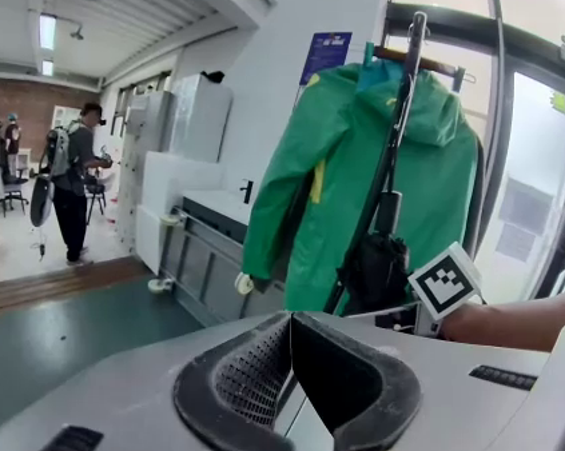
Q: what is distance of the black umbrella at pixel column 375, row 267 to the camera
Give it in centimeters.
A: It's 29cm away.
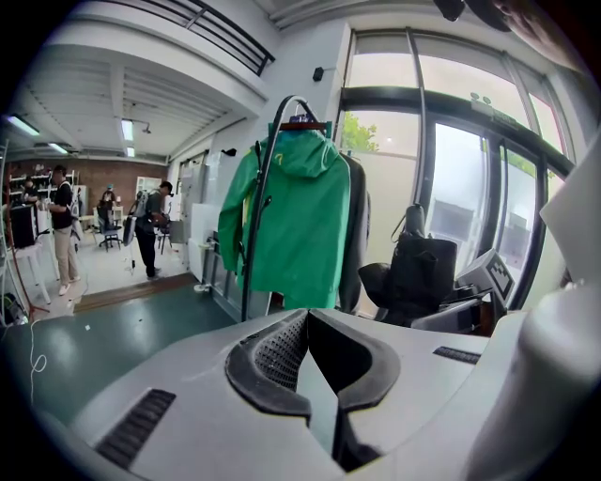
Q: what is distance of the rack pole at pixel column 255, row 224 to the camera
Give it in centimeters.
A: It's 42cm away.
